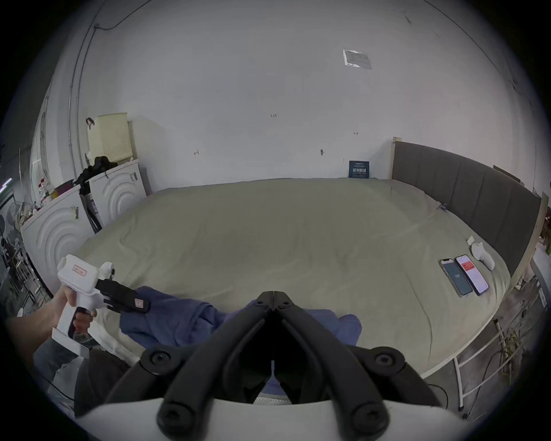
Question: Looking at this photo, what's the depth of point (161, 286)?
Answer: Point (161, 286) sits 33.2 centimetres from the camera.

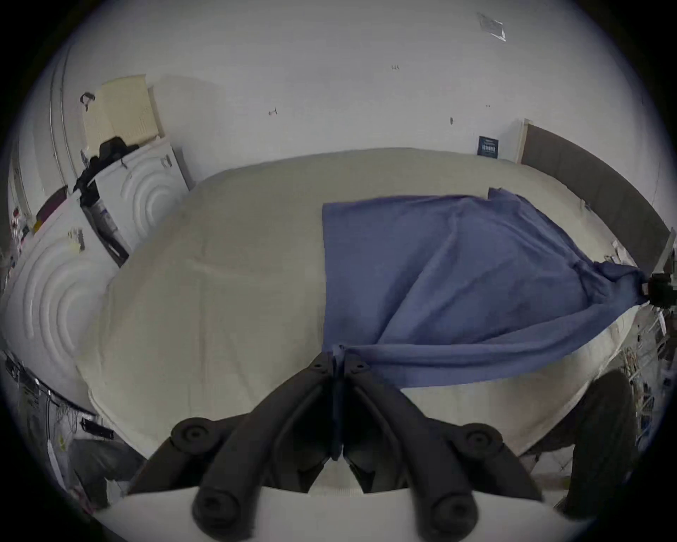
Question: Looking at this photo, what's the depth of point (341, 127)?
Answer: Point (341, 127) sits 91.2 centimetres from the camera.

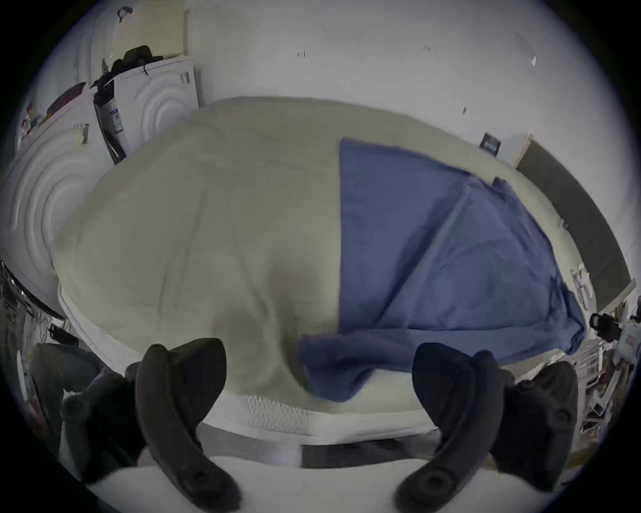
Question: Looking at this photo, what's the depth of point (332, 136)?
Answer: Point (332, 136) sits 29.2 centimetres from the camera.

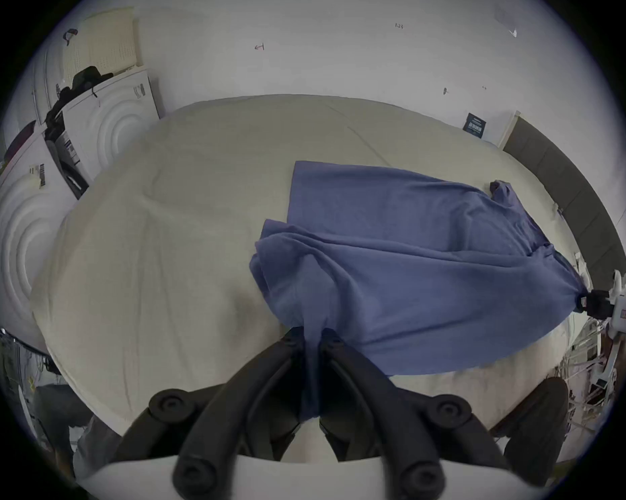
Question: Looking at this photo, what's the depth of point (423, 123)?
Answer: Point (423, 123) sits 58.8 centimetres from the camera.

